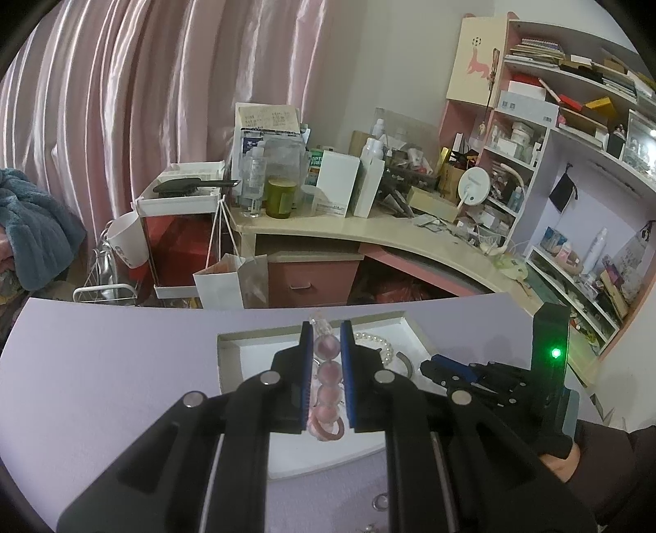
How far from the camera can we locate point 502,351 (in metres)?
0.389

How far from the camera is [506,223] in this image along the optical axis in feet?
2.813

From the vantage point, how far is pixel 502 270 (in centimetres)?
72.3

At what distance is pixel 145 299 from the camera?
58.2cm

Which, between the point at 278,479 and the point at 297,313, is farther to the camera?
the point at 297,313

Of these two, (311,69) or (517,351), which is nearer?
(517,351)

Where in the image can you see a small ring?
[379, 502]

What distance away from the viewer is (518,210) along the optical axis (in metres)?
0.734

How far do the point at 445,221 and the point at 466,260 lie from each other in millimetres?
269

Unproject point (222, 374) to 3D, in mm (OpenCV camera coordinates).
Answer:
(-119, 122, 252)

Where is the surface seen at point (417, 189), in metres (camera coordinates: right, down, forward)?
(0.355, -0.311, 0.918)

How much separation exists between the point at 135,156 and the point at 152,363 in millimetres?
759

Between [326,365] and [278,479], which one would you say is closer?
[326,365]

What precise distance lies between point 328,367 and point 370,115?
1065 mm

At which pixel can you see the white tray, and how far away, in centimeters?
(230, 340), 29.9 centimeters

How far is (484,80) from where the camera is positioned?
0.694m

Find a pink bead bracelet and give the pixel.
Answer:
[327,383]

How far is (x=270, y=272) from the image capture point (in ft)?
2.311

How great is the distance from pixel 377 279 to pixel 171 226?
85.2 cm

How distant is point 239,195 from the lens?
0.624 metres
